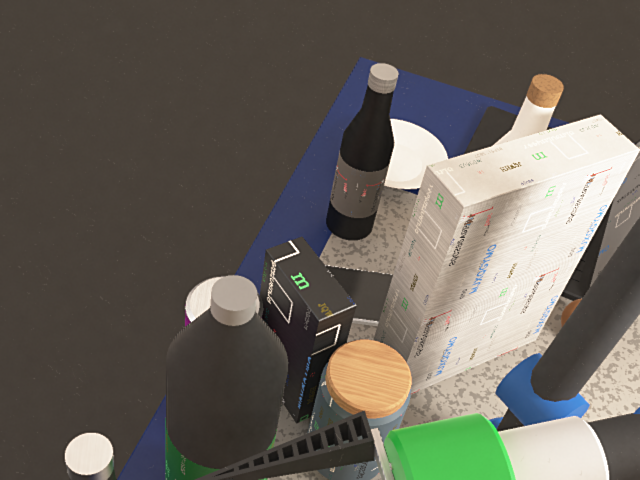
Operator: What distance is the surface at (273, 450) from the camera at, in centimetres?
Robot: 52.8 cm
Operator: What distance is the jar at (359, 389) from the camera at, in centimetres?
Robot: 71.2 cm
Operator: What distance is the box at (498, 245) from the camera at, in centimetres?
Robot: 73.5 cm
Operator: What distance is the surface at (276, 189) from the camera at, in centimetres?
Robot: 206.8 cm
